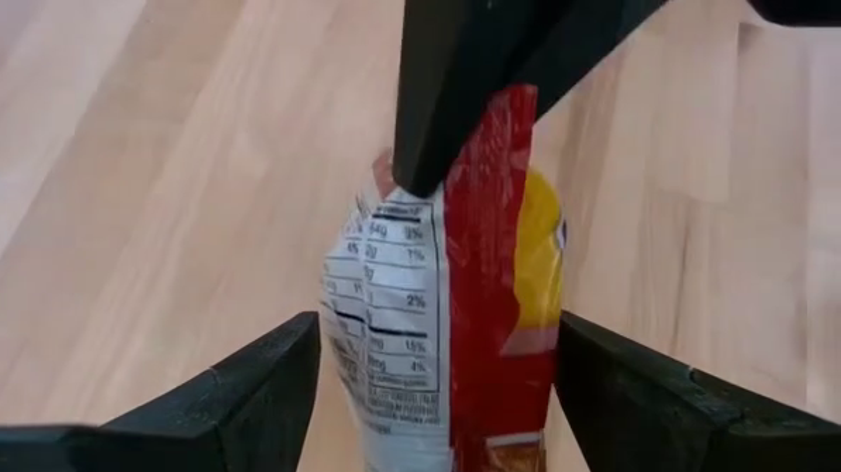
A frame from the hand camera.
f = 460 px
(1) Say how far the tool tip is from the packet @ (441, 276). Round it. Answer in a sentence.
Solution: The gap from the gripper tips to the packet @ (441, 276) is around 4 centimeters.
